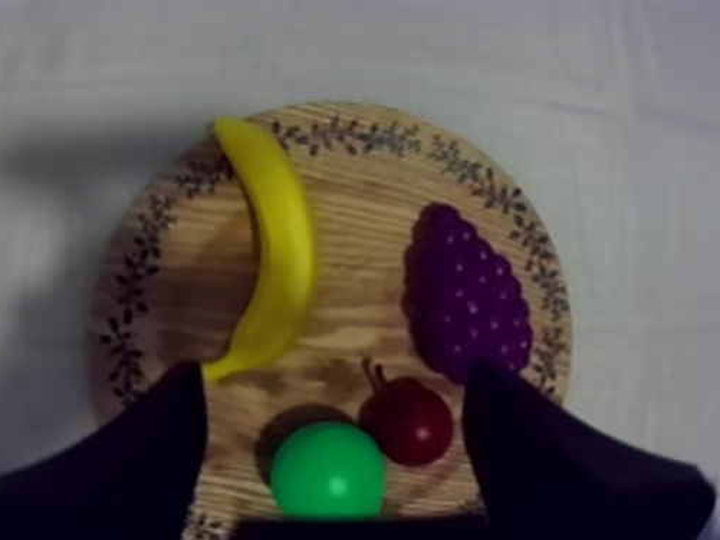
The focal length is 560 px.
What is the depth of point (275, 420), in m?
0.357
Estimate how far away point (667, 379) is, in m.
0.406
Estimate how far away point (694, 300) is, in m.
0.415
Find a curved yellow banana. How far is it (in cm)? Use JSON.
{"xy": [270, 325], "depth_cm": 32.4}
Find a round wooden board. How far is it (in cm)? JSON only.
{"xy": [384, 165], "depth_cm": 35.3}
